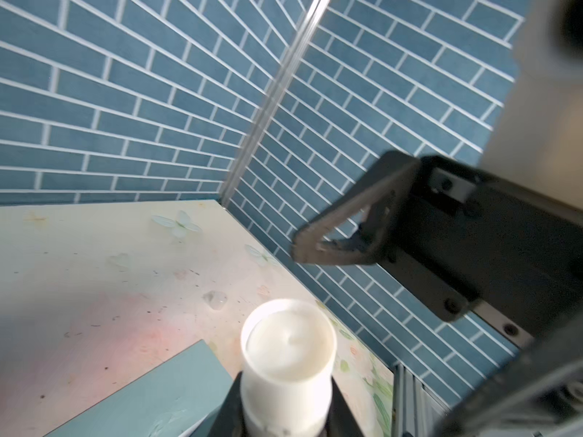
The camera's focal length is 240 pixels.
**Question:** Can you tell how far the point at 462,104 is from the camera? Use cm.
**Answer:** About 58 centimeters.

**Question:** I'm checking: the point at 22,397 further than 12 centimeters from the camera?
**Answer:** Yes.

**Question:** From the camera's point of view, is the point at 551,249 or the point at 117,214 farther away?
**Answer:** The point at 117,214.

